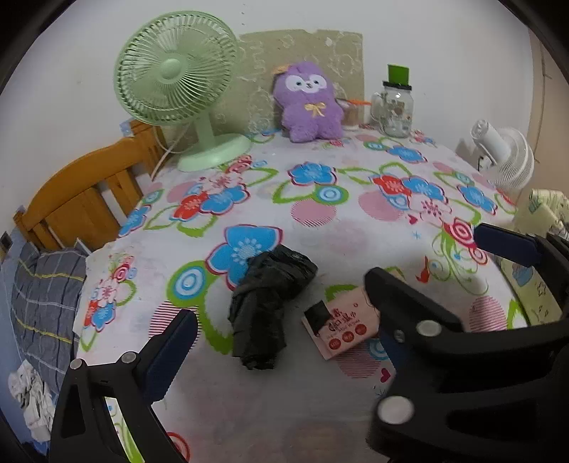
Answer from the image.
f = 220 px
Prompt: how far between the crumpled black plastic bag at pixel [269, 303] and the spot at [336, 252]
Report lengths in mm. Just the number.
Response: 97

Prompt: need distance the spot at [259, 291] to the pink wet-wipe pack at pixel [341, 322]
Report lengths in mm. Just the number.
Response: 64

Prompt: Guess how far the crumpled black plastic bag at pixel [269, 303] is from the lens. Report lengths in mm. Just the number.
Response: 140

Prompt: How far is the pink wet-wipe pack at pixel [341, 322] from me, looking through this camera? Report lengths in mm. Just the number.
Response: 151

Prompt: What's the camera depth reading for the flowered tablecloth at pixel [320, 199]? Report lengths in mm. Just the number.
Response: 273

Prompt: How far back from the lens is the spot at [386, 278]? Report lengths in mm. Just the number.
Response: 83

